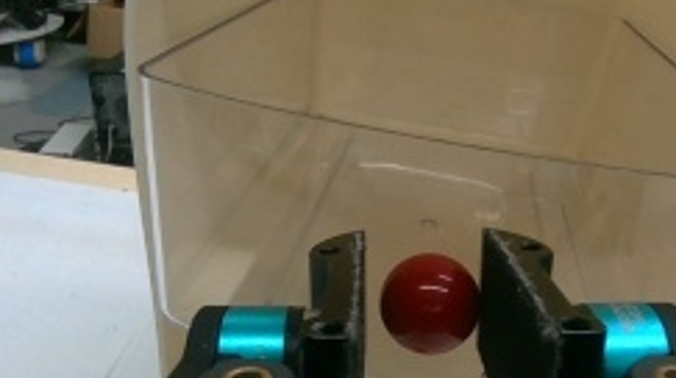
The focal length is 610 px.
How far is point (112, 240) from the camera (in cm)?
34.8
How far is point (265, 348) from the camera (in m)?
0.081
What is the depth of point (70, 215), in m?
0.366
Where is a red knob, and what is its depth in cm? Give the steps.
Pixel: (429, 304)
Edge pixels: (428, 254), (428, 354)
Size in pixels = 354 - 254 = 100 px
Physical size ≈ 1.9 cm
Distance = focal length * physical size / size in pixels = 610 * 1.9 / 100 = 11.6 cm
